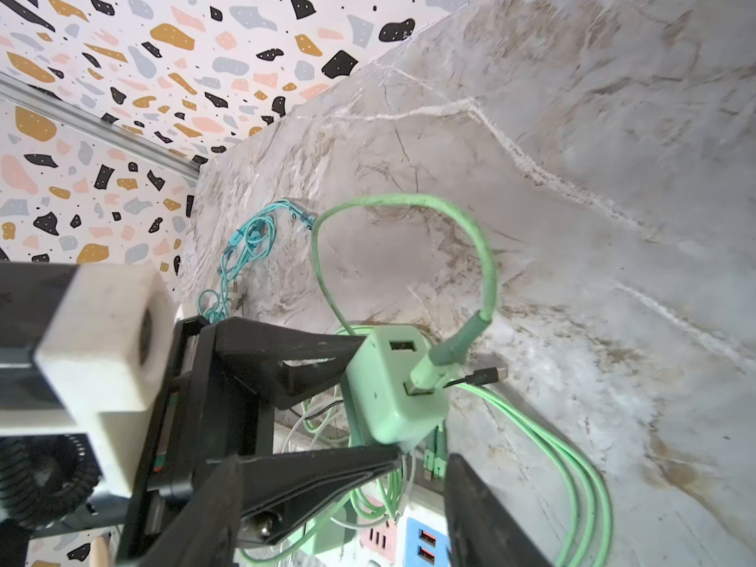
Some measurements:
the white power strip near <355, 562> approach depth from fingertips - 9 cm
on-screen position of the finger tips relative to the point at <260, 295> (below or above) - below
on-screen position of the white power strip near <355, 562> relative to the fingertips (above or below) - below
